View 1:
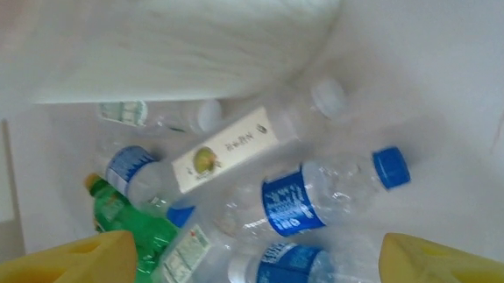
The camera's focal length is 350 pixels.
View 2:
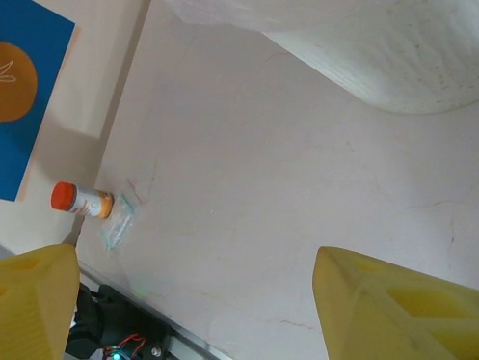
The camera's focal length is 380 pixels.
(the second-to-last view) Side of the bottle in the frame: right.
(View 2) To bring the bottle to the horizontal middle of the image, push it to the right.
